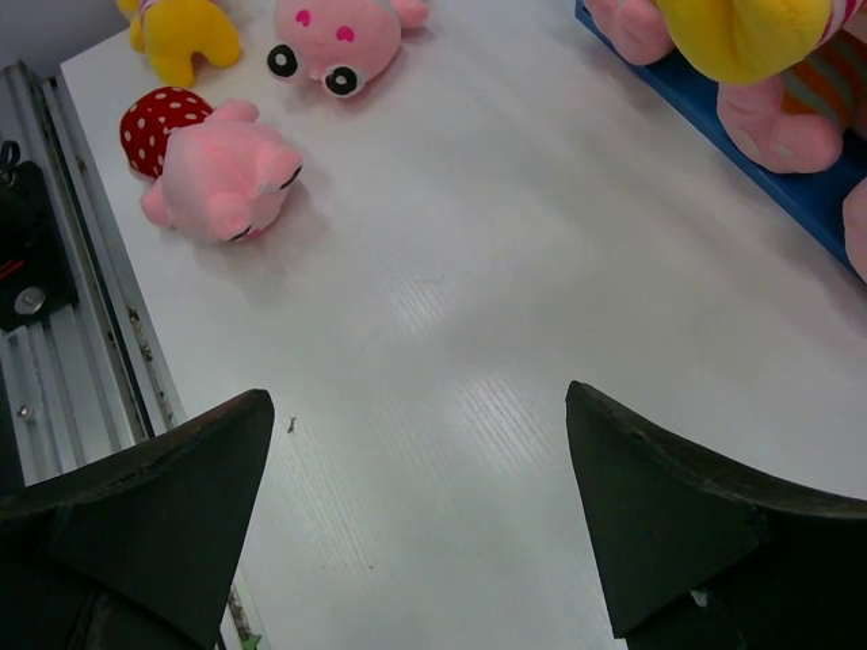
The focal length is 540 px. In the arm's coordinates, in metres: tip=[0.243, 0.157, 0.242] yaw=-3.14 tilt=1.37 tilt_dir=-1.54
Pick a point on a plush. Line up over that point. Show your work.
Plush: pixel (221, 168)
Where the gripper would land: (478, 520)
Offset right in the picture ≈ -0.176 m
Offset up in the picture ≈ 0.243 m
Picture right, in the arm's axes = (cos(yaw), sin(yaw)) = (cos(-3.14), sin(-3.14)) = (-1.000, -0.002)
Picture up, in the arm's axes = (-sin(yaw), cos(yaw)) = (0.002, -1.000)
Move = offset right · picture right + offset up · picture up = -0.176 · (-1.000, -0.002) + 0.243 · (0.002, -1.000) = (0.176, -0.243) m
New position = tip + move = (0.243, 0.157) + (0.176, -0.243) = (0.419, -0.086) m
Distance to move = √(0.176² + (-0.243)²) = 0.300 m
Lined up before the move (within 0.02 m)? 0.300 ≥ 0.02, so no
